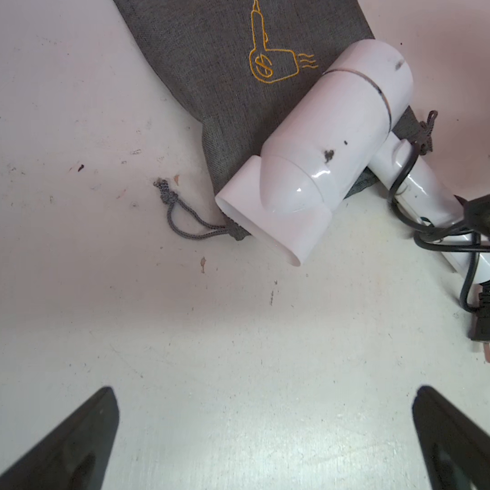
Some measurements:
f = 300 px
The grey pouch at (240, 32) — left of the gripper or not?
Yes.
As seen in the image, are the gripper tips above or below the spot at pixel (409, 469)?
Above.
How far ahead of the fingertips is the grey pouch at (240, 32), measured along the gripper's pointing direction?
Approx. 219 millimetres.
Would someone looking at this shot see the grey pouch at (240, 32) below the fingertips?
No.
